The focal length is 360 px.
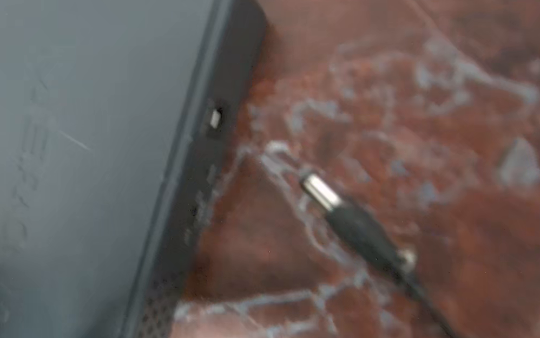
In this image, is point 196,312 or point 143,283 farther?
point 196,312

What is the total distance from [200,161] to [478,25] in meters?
0.067

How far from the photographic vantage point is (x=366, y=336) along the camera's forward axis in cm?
10.0

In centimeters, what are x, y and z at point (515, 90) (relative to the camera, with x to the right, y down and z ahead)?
(4.9, -1.5, 9.5)

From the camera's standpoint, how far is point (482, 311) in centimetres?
9.4

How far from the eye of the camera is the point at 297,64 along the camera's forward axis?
10.7cm

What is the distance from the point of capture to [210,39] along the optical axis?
0.087 metres

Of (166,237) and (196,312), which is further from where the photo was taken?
(196,312)

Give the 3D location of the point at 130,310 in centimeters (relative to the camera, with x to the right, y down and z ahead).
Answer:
(-3.6, 3.5, 8.8)

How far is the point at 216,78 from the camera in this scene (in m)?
0.091

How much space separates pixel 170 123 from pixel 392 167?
55 millimetres

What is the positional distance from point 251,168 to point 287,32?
36 millimetres

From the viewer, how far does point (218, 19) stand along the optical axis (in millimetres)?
87

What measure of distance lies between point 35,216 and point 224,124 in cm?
6.3

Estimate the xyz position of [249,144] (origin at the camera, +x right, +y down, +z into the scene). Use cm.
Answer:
(-0.7, -0.6, 10.9)

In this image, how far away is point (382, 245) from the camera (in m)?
0.097

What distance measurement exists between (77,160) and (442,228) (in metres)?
0.092

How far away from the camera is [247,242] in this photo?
0.108 m

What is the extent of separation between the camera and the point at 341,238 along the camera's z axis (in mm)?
101
